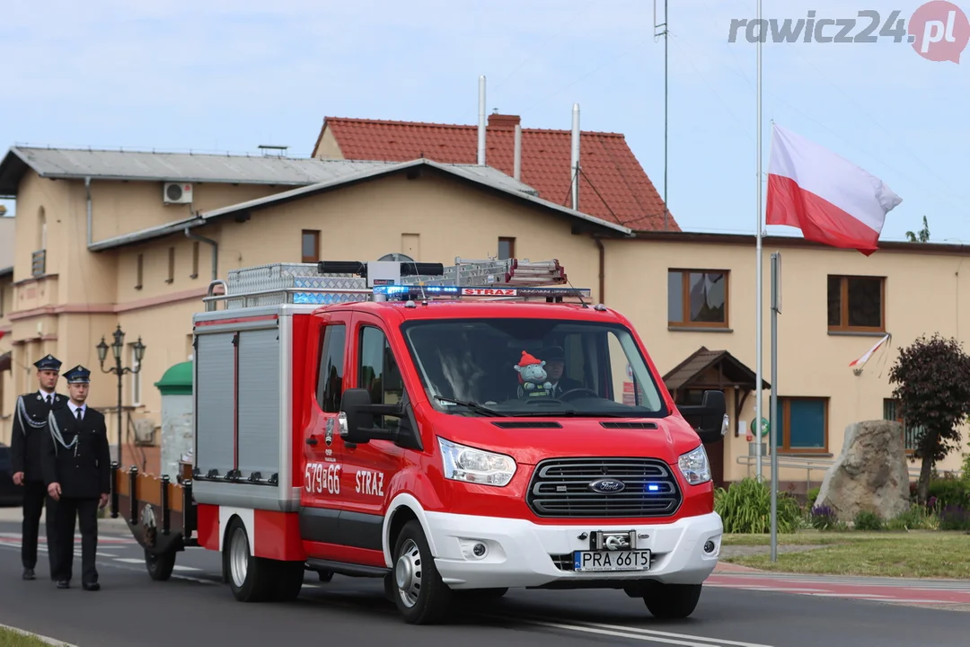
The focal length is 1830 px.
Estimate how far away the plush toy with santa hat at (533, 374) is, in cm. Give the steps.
Edges: (524, 350), (524, 397)
Actual size ~ 33.2 cm
Size in pixels = 397 - 350 = 47 px
Distance = focal length * actual size / size in pixels = 1830 * 33.2 / 47 = 1292.7 cm
